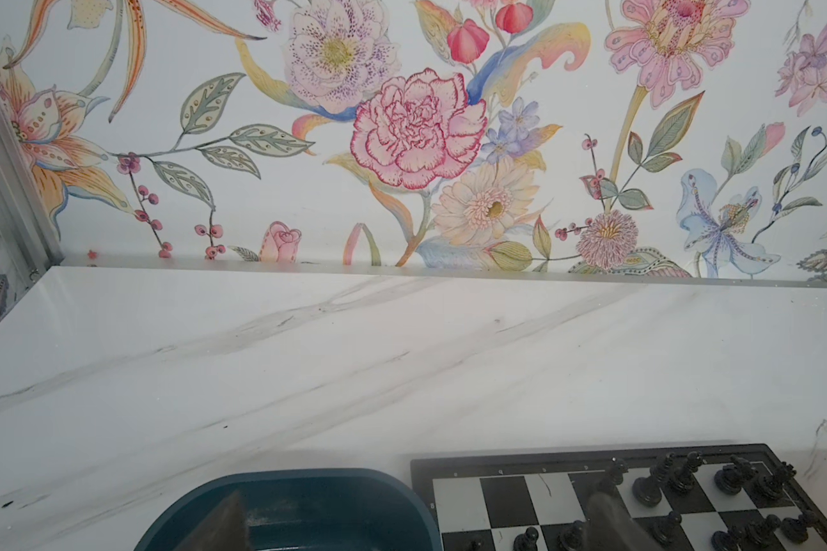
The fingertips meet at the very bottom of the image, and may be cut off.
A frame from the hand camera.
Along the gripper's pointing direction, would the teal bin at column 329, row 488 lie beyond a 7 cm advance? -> yes
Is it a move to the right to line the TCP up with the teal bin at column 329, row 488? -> no
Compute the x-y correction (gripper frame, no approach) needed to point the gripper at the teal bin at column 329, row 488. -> 5.3 cm left, 14.5 cm down
